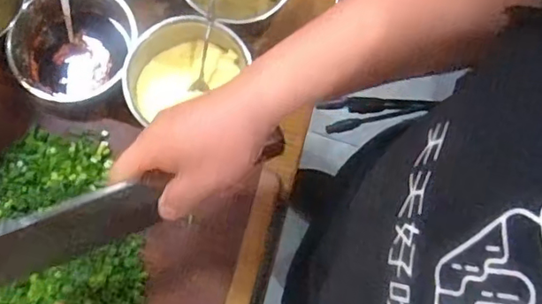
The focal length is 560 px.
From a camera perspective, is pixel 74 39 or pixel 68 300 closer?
pixel 68 300

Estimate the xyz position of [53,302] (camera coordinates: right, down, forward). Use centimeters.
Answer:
(-20.6, 13.9, 54.7)

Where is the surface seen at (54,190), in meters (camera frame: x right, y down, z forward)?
(-0.214, 0.036, 0.554)

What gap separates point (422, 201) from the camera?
30.3 centimetres

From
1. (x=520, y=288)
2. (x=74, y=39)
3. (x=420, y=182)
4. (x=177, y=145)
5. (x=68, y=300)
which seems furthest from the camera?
(x=74, y=39)

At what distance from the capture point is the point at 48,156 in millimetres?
565

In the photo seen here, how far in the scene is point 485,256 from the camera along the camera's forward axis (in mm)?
258

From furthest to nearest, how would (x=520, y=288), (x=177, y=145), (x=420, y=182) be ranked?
1. (x=177, y=145)
2. (x=420, y=182)
3. (x=520, y=288)

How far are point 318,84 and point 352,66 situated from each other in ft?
0.087

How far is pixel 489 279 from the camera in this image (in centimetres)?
25.7

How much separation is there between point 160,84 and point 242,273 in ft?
0.726

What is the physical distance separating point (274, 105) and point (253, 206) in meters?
0.217

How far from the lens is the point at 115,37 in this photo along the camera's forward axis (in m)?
0.632

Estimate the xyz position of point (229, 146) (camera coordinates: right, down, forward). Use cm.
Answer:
(-3.1, -0.6, 41.1)

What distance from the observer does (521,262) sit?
0.804 ft

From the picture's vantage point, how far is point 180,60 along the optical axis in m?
0.632

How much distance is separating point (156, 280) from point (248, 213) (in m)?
0.112

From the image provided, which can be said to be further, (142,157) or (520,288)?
(142,157)

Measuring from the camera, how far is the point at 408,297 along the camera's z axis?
0.969 ft

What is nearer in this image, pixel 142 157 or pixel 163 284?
pixel 142 157

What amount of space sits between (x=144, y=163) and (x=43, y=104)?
0.224 metres

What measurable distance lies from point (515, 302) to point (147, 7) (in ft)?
1.783

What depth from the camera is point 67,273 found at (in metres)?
0.546
